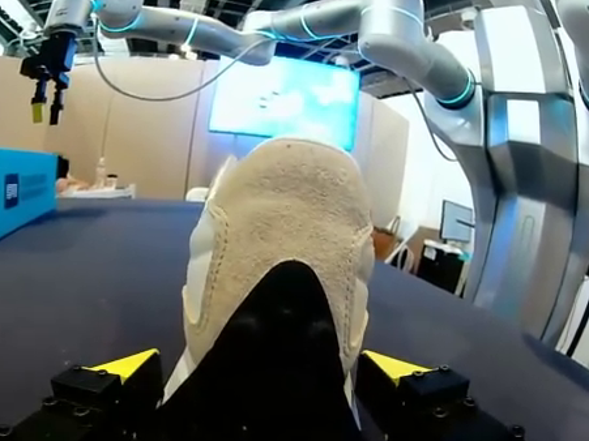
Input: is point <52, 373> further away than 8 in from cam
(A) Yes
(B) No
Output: (B)
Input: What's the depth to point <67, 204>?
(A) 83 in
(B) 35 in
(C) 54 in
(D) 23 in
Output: (D)
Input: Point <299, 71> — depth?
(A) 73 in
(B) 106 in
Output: (A)
